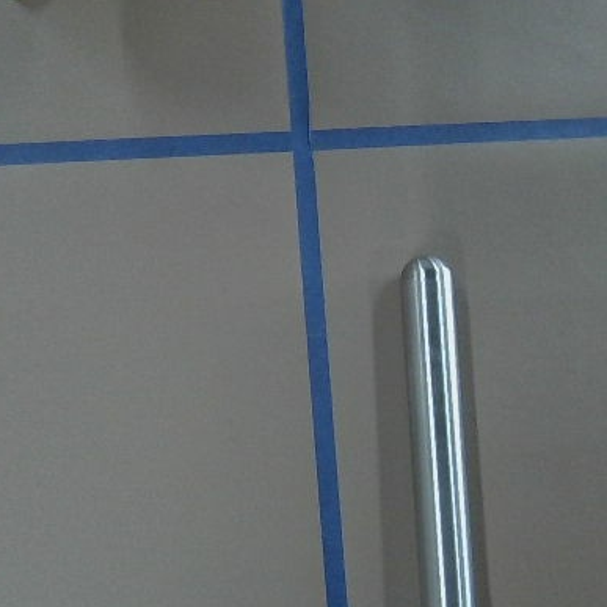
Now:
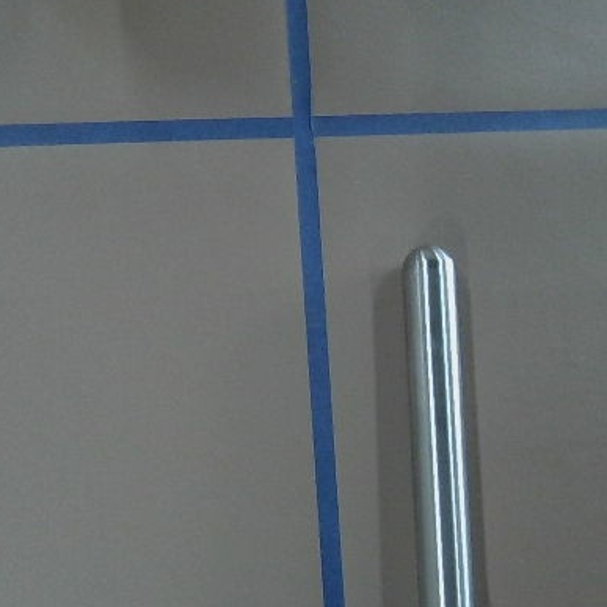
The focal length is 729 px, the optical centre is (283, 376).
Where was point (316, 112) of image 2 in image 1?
[314, 126]
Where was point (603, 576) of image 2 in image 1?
[604, 580]
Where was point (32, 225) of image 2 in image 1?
[37, 241]
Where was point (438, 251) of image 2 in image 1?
[435, 261]
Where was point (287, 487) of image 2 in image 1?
[290, 494]
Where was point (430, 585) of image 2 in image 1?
[432, 591]
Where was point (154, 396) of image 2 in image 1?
[158, 406]
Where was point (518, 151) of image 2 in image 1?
[514, 161]
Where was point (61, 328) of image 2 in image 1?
[67, 341]
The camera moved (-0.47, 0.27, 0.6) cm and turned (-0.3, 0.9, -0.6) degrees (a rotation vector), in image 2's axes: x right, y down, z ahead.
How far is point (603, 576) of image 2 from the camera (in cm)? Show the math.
In image 1: (604, 580)
Lens distortion: small
Corrected for the turn = (604, 580) rotated by (0.3, -0.9, 0.6) degrees = (588, 578)
Shift in x = 588 − 603 = -15 px
Pixels from centre = 588 − 283 = 305 px
Depth = (focal length × move right − pixels from centre × move ahead) ÷ shift = (729 × (-0.47) − 305 × 0.6) ÷ (-15) = (-342.63 − 183) ÷ (-15) = -525.63 ÷ (-15) = 35.0 cm
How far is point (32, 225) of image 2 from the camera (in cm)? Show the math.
In image 1: (37, 241)
Lens distortion: small
Corrected for the turn = (37, 241) rotated by (0.3, -0.9, 0.6) degrees = (25, 234)
Shift in y = 234 − 225 = 9 px, too small to triangulate
Estimated depth ≈ 33.0 cm
